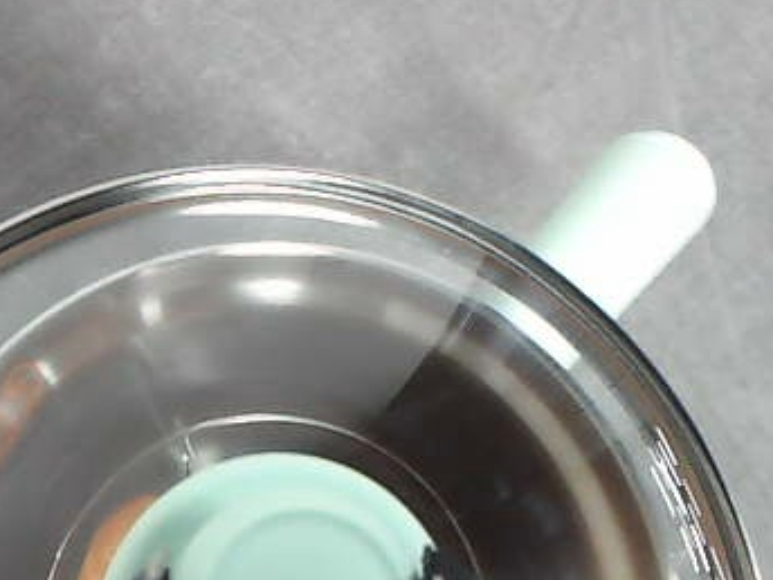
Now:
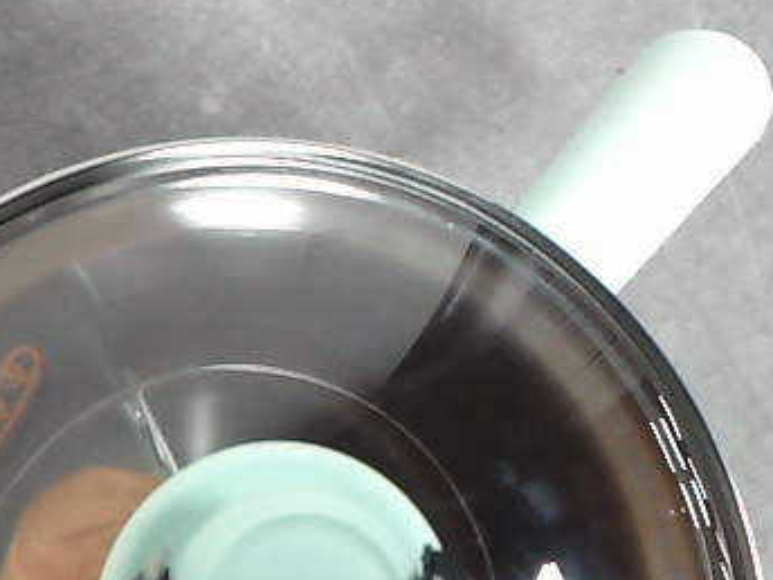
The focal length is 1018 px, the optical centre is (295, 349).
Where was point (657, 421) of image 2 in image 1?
moved
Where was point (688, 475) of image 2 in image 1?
moved
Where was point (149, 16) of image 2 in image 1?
[192, 118]
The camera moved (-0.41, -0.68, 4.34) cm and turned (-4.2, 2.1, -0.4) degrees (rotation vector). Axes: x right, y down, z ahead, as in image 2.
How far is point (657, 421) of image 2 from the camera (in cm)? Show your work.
Match in image 1: it moved, so can't triangulate
Depth by eye ≈ 16.7 cm
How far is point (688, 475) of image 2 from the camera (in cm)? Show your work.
Match in image 1: it moved, so can't triangulate
Depth by eye ≈ 16.5 cm
